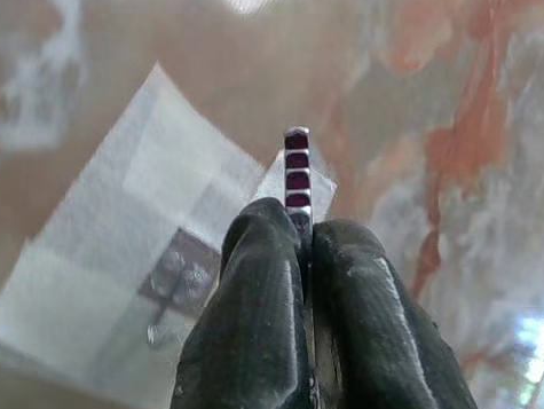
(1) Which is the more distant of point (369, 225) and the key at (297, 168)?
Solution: Point (369, 225).
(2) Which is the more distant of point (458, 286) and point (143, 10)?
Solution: Point (458, 286).
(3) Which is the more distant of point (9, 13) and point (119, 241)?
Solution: Point (119, 241).
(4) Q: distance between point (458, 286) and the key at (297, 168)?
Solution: 16.0 centimetres.
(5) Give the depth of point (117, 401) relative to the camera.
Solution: 14.2 centimetres.
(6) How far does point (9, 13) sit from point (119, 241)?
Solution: 6.5 centimetres.
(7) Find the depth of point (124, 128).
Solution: 13.1 centimetres.
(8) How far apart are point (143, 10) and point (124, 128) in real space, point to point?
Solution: 3.4 centimetres.
